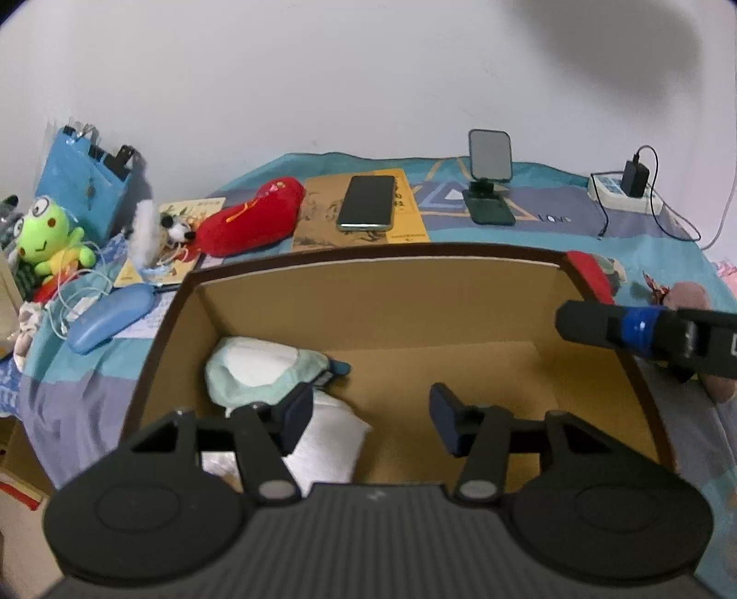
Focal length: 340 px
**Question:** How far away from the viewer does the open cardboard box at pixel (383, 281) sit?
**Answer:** 280 mm

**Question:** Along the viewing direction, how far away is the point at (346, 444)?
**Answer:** 205 mm

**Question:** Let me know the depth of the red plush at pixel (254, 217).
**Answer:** 444 mm

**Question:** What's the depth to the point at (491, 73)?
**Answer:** 467 mm

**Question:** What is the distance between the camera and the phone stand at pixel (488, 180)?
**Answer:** 492 mm

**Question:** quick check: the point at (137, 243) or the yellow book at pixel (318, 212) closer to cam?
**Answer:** the point at (137, 243)

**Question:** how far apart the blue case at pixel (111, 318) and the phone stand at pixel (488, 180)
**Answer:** 588 mm

